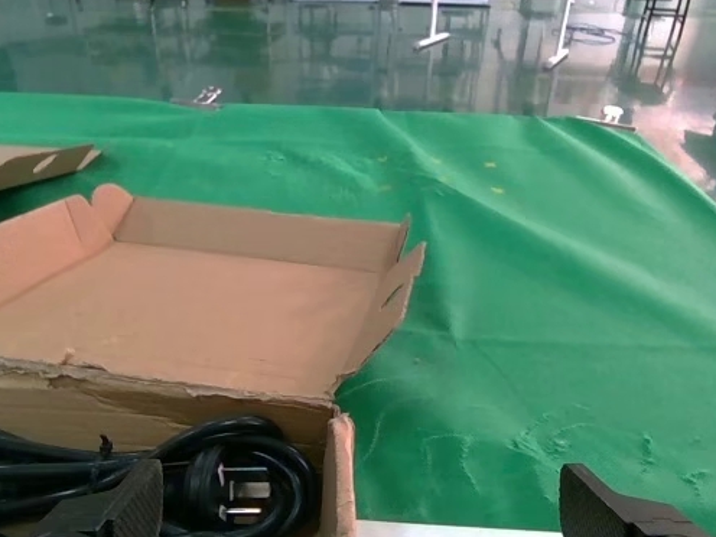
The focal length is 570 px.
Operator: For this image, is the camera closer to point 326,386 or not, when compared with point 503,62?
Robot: yep
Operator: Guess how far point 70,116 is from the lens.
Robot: approx. 0.678m
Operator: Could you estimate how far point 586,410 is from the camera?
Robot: approx. 0.313m
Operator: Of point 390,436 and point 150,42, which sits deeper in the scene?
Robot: point 150,42
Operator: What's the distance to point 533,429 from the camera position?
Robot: approx. 0.303m
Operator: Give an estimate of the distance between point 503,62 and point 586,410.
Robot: approx. 3.152m
